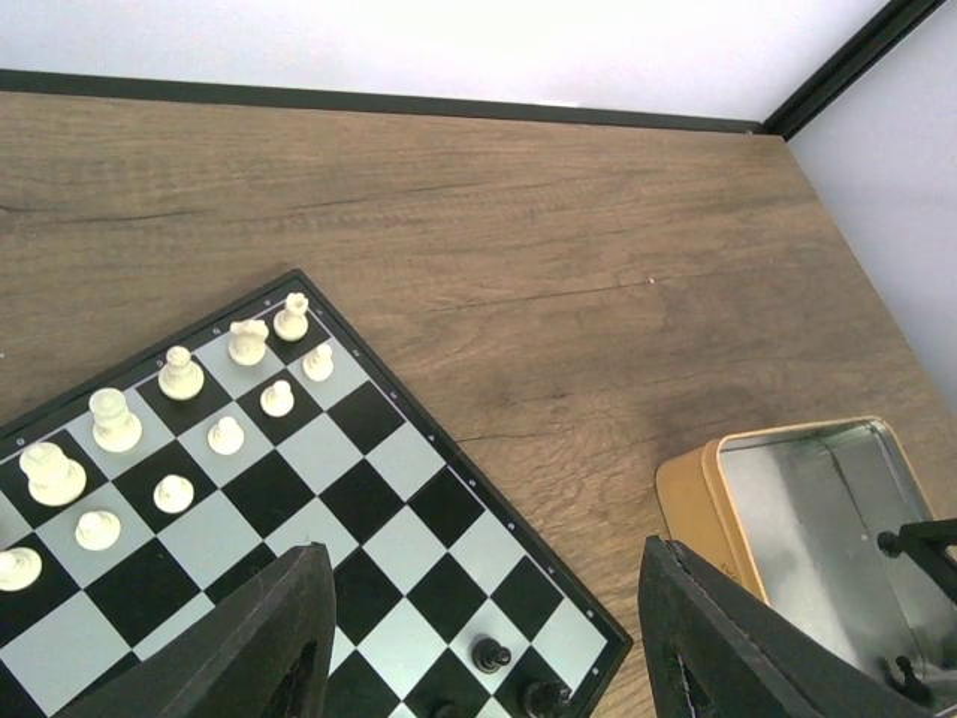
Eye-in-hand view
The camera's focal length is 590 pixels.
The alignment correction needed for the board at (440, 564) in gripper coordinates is 2.3 cm to the left and 14.6 cm down.
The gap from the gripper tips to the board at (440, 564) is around 21.4 cm.
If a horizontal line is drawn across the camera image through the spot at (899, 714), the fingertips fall above it.
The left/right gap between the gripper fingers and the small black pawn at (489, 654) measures 0.2 cm to the right.
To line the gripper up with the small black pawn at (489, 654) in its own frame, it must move 17.2 cm down.
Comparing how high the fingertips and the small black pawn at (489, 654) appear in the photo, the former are higher.
